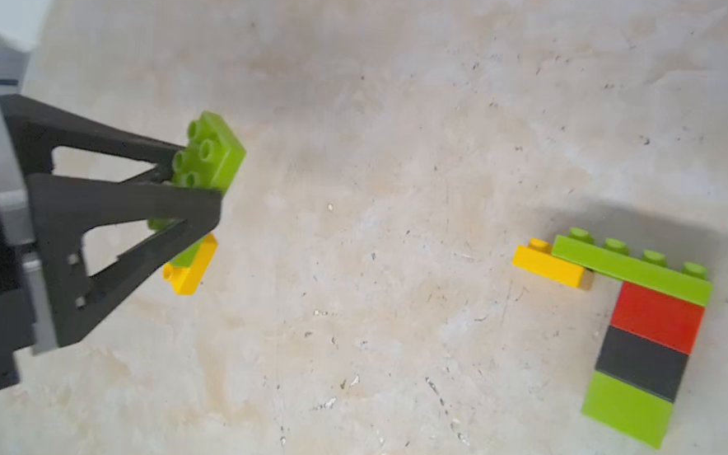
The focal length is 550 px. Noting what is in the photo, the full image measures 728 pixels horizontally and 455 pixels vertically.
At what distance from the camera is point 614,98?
28.5cm

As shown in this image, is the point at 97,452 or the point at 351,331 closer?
the point at 351,331

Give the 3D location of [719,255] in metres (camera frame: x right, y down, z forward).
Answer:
(0.160, 0.011, 0.254)

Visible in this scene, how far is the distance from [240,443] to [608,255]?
0.858 feet

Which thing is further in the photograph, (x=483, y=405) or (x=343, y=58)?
(x=343, y=58)

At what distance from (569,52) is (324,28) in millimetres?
169

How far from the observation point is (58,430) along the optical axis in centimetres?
47.5

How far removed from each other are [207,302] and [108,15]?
29.4 centimetres

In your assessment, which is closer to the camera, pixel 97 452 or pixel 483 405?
pixel 483 405

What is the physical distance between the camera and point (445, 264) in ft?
1.049

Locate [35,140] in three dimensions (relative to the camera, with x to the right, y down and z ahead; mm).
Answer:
(-121, -30, 200)

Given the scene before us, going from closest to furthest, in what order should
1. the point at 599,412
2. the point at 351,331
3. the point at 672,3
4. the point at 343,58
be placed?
the point at 599,412 < the point at 672,3 < the point at 351,331 < the point at 343,58

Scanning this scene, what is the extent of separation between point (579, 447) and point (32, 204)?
0.837 feet

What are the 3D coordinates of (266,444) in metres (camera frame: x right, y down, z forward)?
(-0.065, 0.132, 0.366)

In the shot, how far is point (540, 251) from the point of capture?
26.8 centimetres

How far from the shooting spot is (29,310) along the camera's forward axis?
184mm

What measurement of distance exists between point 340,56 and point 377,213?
0.108 meters

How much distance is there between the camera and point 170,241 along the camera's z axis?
0.750 feet

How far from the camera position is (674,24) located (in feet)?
0.901

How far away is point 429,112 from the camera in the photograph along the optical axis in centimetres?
33.7

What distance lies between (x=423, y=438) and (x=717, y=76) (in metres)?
0.227

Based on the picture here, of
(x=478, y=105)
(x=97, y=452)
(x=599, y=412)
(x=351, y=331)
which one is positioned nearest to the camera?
(x=599, y=412)

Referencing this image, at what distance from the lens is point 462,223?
1.043ft
